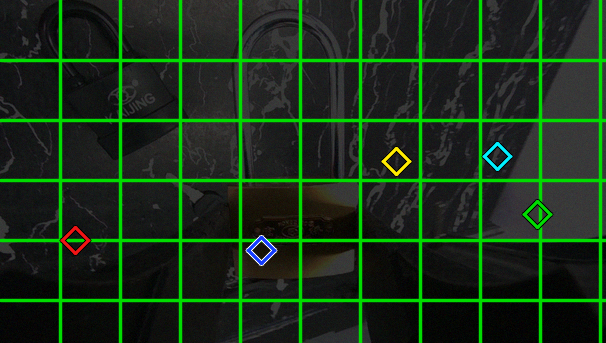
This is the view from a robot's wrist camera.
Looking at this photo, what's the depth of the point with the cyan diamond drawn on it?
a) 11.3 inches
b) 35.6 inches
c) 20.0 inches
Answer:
c) 20.0 inches
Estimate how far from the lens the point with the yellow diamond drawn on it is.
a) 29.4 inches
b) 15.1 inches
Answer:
b) 15.1 inches
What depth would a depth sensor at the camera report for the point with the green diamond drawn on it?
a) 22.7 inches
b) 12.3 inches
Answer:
a) 22.7 inches
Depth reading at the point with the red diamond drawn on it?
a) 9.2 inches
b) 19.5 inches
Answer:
a) 9.2 inches
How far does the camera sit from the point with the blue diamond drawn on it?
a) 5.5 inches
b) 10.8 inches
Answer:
a) 5.5 inches
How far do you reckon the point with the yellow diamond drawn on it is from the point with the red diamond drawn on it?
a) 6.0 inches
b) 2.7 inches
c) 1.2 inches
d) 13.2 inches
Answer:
d) 13.2 inches
